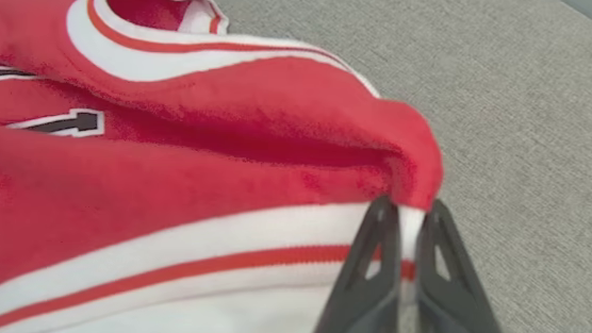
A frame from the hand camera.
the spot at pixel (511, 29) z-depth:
28 cm
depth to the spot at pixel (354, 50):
27 cm
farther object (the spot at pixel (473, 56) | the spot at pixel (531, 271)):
The spot at pixel (473, 56)
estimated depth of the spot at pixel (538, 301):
21 cm
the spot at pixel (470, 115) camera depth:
25 cm
